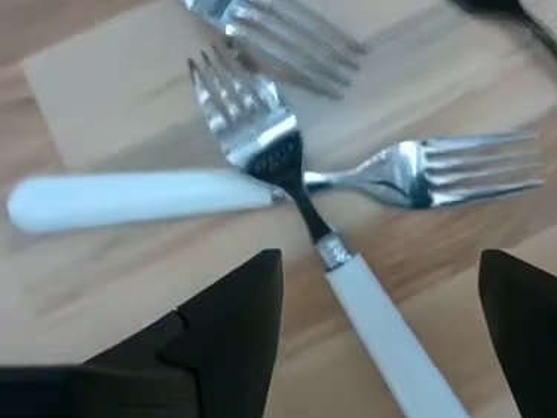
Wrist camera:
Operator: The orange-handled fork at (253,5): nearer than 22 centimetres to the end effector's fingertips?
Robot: yes
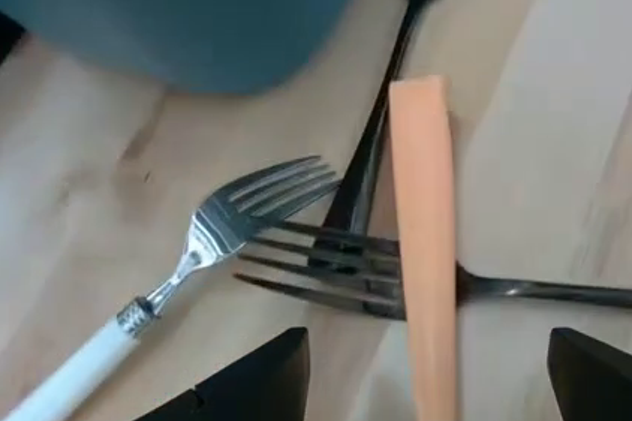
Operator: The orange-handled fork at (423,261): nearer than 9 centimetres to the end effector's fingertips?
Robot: yes
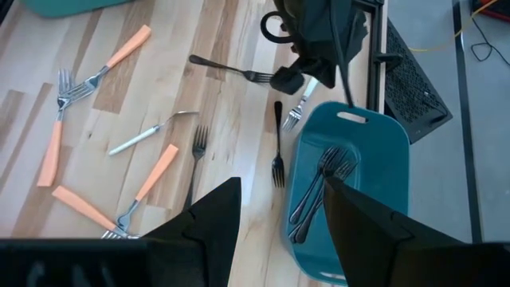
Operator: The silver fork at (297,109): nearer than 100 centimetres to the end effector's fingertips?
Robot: yes
